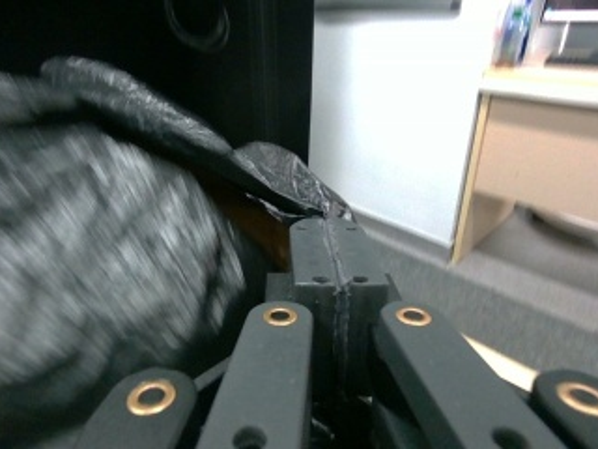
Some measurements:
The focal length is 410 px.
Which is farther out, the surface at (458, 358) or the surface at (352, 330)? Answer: surface at (352, 330)
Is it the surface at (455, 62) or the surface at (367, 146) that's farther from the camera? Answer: surface at (367, 146)
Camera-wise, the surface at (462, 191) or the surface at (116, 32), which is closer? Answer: surface at (116, 32)
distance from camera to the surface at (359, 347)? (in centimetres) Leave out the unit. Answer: 8
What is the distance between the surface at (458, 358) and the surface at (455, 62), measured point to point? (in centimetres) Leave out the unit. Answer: 150
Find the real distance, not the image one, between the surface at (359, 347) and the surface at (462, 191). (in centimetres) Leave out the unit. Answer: 157
